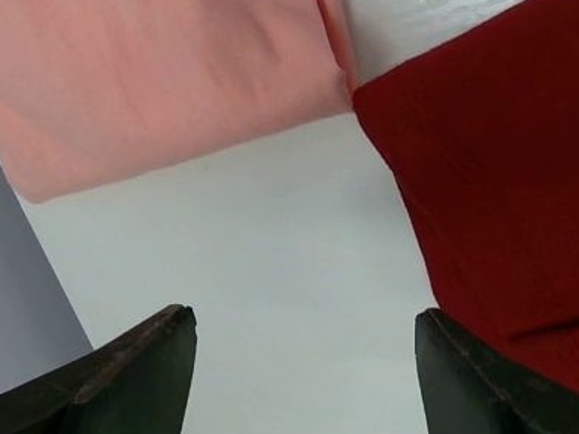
the pink cloth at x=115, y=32 left or right of hand - Left
approach-axis distance from fingertips to the pink cloth - 9.5 cm
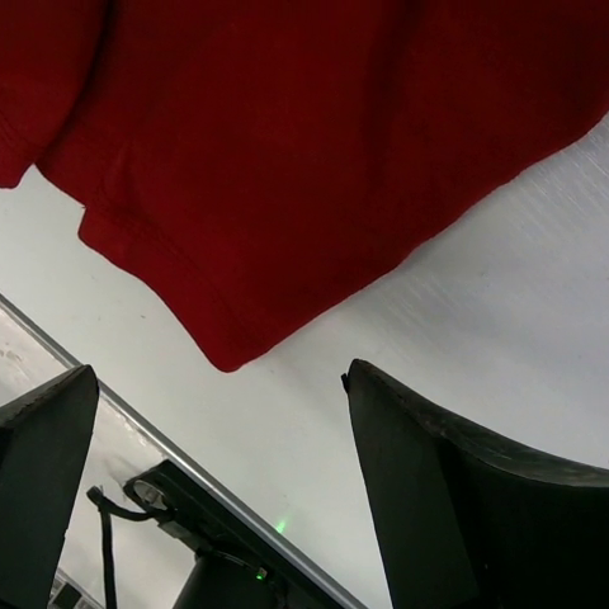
the red cloth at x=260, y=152 left or right of hand - Right
approach-axis distance from fingertips to the red cloth - 5.0 cm
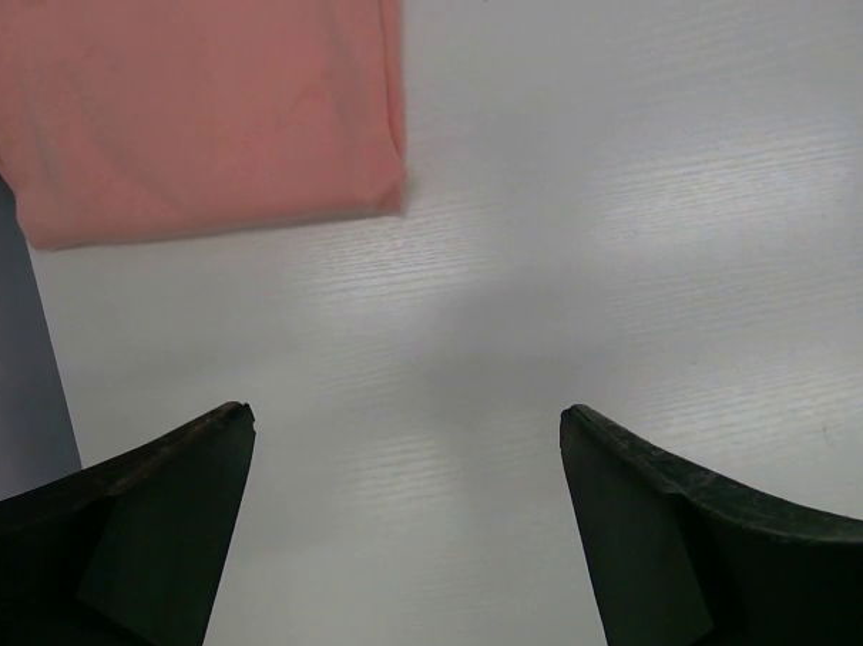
the cloth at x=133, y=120 left or right of hand - Left
approach-axis distance from fingertips to the cloth - 18.1 cm
